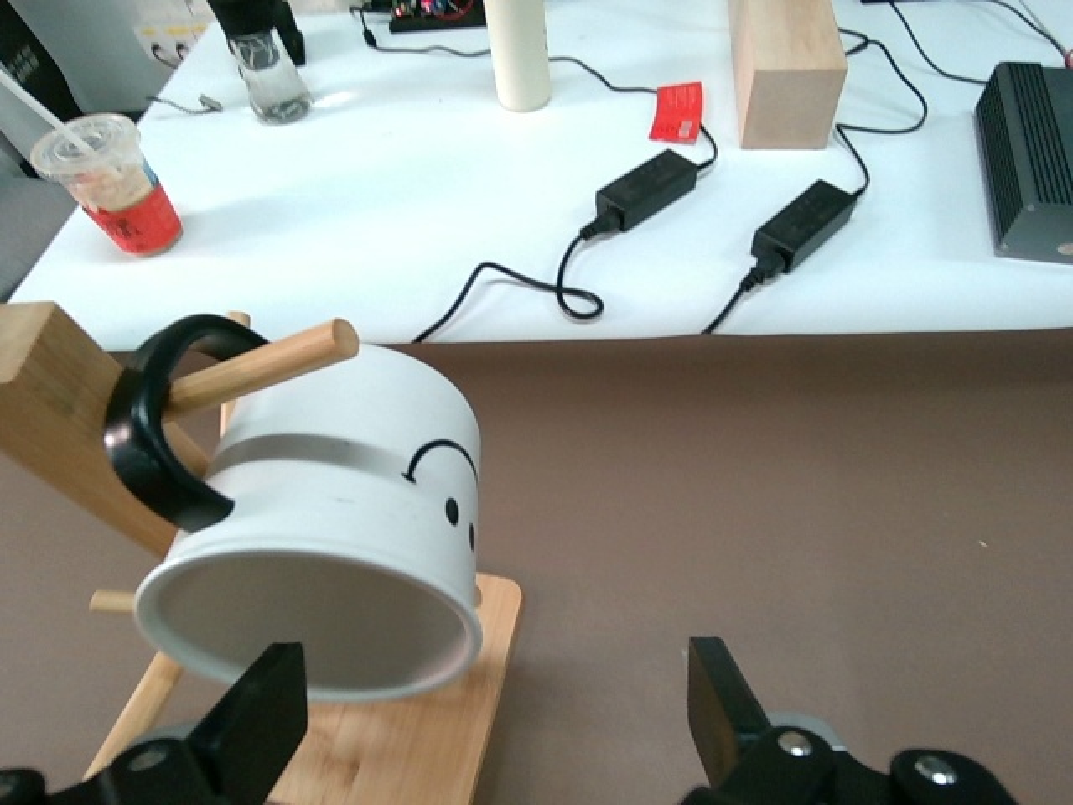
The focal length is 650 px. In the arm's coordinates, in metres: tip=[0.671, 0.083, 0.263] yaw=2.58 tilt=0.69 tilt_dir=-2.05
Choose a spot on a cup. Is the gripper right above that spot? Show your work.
Cup: at (326, 537)
Spot straight below the gripper: (563, 767)
Error right in the picture: about -0.040 m
Error up in the picture: about 0.022 m
Picture right, in the arm's axes = (cos(yaw), sin(yaw)) = (cos(2.58), sin(2.58)) = (-0.846, 0.533)
Picture up, in the arm's axes = (-sin(yaw), cos(yaw)) = (-0.533, -0.846)
Move = error right * picture right + error up * picture up = -0.040 * (-0.846, 0.533) + 0.022 * (-0.533, -0.846) = (0.022, -0.040) m
New position = tip + move = (0.671, 0.083) + (0.022, -0.040) = (0.693, 0.043) m
Length of the move = sqrt(0.022^2 + (-0.040)^2) = 0.046 m
Lined up (within 0.02 m)? 0.046 >= 0.02, so no
